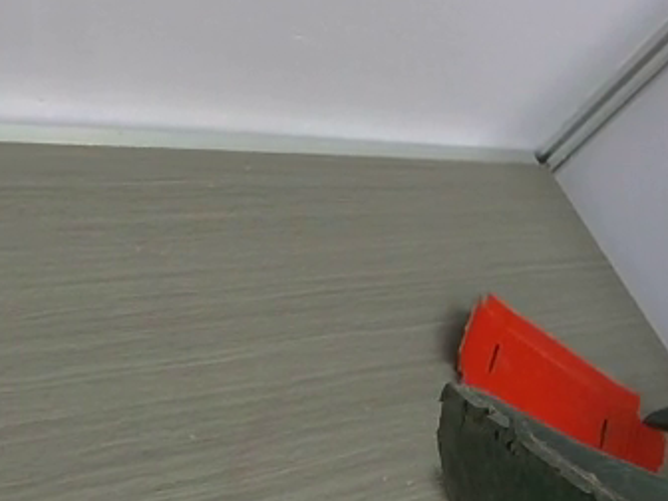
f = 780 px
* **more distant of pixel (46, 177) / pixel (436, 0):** pixel (436, 0)
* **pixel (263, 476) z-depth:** 52.4cm
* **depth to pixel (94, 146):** 62.9cm
